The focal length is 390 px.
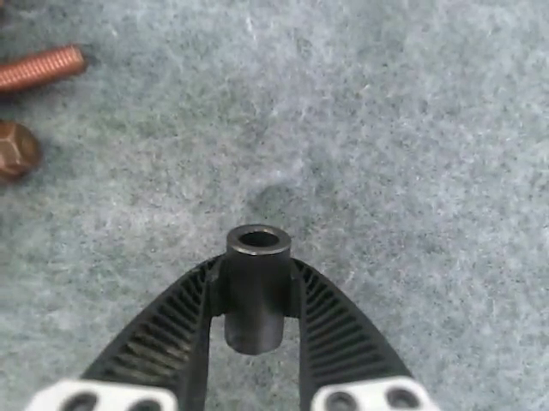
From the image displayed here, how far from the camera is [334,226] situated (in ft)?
0.491

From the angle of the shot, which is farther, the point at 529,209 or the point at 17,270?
the point at 529,209

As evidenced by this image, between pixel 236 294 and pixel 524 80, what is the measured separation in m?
0.150

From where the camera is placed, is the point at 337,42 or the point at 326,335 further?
the point at 337,42

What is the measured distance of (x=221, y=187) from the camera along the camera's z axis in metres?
0.144

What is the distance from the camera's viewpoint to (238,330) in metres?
0.118

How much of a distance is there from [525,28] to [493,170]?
0.211 ft

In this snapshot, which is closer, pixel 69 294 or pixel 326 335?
pixel 326 335

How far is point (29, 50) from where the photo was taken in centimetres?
13.6

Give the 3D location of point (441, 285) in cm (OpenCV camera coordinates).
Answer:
(6.4, 3.2, 15.6)

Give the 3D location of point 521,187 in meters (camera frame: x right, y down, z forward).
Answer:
(0.101, -0.008, 0.164)

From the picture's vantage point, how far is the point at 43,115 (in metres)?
0.136

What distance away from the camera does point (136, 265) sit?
0.138 m

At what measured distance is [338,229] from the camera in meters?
0.150

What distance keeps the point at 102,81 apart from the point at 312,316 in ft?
0.363

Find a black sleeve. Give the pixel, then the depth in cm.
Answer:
[256, 283], 11.2 cm

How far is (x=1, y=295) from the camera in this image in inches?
5.17

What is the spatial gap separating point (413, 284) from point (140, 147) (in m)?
0.117
